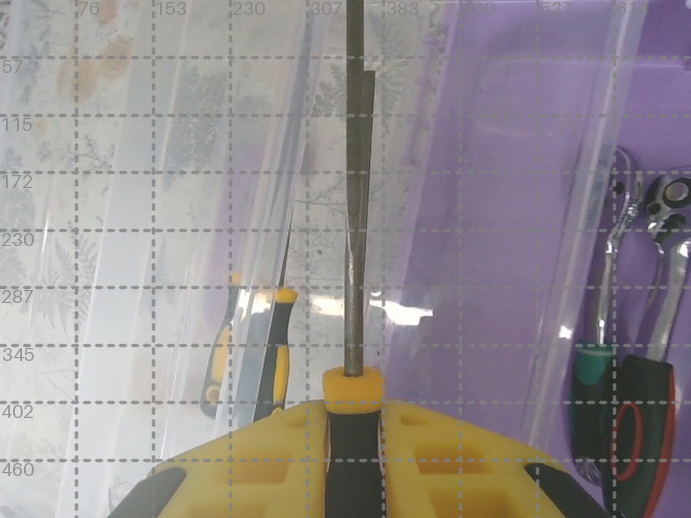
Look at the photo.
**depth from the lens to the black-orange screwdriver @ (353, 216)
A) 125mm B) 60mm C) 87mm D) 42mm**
C

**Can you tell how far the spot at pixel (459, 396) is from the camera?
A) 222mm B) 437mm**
A

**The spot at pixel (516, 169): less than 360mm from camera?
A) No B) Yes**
B

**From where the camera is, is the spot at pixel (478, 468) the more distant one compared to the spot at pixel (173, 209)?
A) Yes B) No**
B

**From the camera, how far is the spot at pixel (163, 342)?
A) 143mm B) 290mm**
B

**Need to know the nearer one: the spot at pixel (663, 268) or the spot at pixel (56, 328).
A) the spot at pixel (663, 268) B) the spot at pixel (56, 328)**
A

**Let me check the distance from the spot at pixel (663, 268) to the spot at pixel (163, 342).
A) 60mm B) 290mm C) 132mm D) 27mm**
B

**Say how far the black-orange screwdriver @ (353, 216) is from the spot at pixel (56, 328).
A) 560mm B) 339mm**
B

